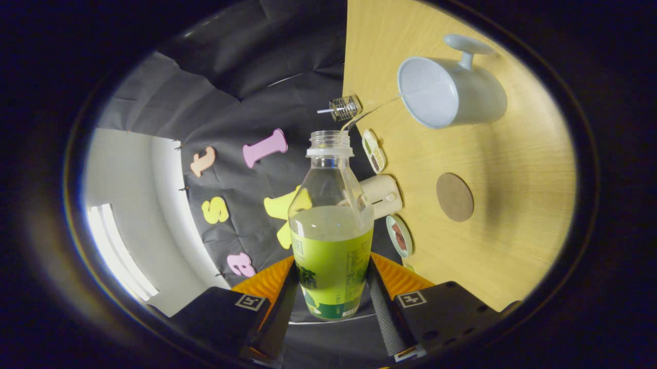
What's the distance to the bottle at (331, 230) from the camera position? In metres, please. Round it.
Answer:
about 0.09 metres
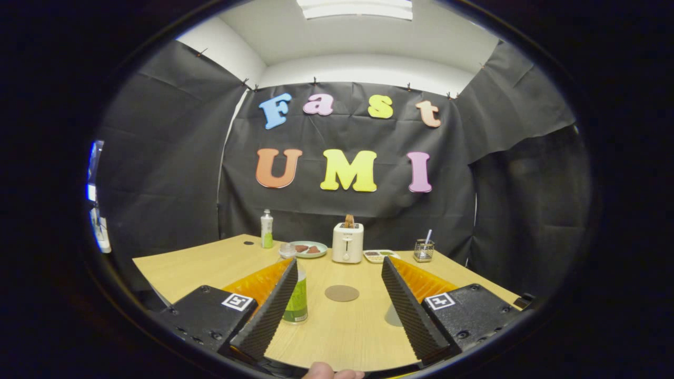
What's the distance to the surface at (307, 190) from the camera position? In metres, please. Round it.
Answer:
about 0.99 metres
